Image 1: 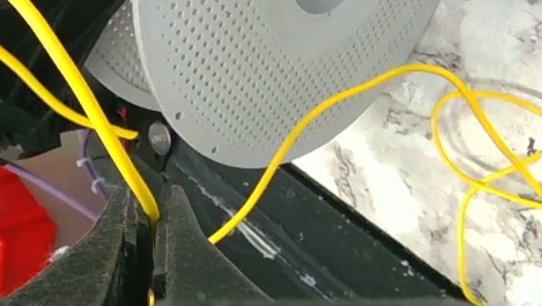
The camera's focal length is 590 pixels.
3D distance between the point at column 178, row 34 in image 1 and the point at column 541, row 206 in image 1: 21.2 cm.
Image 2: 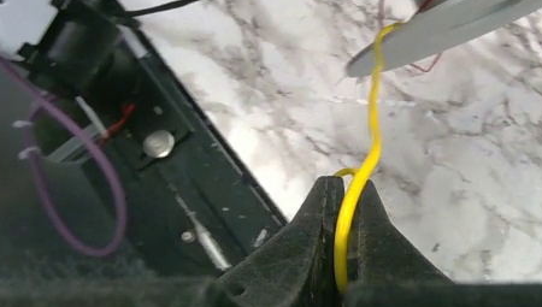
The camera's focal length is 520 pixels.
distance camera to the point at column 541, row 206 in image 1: 31.4 cm.
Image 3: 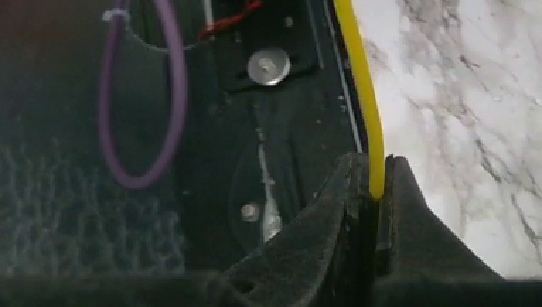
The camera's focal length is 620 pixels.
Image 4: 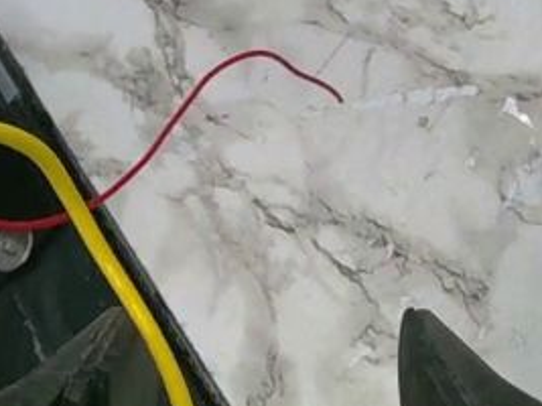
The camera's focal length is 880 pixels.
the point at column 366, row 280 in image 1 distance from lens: 39.8 cm.
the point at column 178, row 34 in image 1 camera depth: 19.6 cm.
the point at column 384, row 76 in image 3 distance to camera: 40.6 cm.
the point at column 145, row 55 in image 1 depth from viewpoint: 18.9 cm.
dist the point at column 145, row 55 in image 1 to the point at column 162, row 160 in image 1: 33.6 cm.
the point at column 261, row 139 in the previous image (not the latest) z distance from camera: 42.0 cm.
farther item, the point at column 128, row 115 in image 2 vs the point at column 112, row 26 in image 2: The point at column 128, row 115 in image 2.
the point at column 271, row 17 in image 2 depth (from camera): 57.8 cm.
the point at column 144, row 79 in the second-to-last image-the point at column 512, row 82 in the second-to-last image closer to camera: The point at column 512, row 82 in the second-to-last image.
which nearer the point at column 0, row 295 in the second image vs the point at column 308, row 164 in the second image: The point at column 0, row 295 in the second image.
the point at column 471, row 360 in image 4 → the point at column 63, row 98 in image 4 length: 44.3 cm.
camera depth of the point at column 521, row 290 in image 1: 33.2 cm.
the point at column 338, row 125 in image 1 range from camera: 30.4 cm.
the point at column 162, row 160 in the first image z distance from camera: 51.8 cm.
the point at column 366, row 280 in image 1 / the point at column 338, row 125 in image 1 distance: 13.7 cm.
